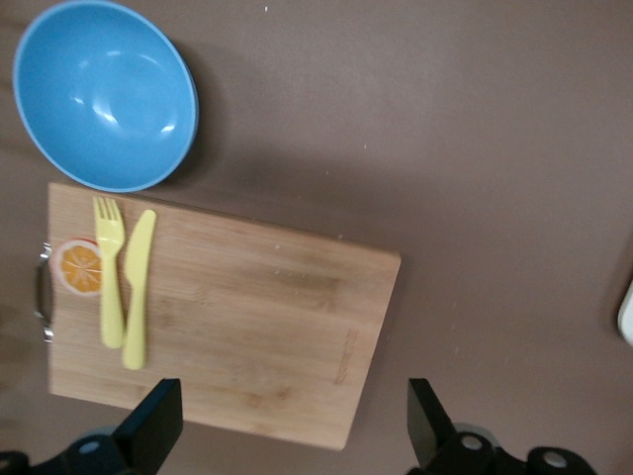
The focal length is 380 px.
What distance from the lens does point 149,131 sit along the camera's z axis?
32.6 cm

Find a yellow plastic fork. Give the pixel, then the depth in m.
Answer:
[109,272], 0.361 m

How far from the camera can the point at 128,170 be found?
1.053 ft

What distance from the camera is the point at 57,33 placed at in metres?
0.278

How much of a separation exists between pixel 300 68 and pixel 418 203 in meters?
0.158

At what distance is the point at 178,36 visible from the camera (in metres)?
0.315

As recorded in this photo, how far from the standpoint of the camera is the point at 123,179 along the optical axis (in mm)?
314

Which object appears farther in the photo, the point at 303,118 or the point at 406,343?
the point at 406,343

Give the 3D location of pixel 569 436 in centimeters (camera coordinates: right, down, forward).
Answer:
(28.4, 22.2, 43.3)

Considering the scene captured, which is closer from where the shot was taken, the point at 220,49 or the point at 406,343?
the point at 220,49

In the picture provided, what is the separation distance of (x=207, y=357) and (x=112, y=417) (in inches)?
5.99

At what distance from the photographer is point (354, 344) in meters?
0.386

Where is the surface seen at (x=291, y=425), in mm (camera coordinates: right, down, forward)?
(-31, 201, 420)

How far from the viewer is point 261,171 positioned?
1.145ft

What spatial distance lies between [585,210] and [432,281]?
0.505 feet

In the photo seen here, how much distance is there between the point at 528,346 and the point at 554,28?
0.980ft

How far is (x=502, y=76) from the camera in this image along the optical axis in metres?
0.320
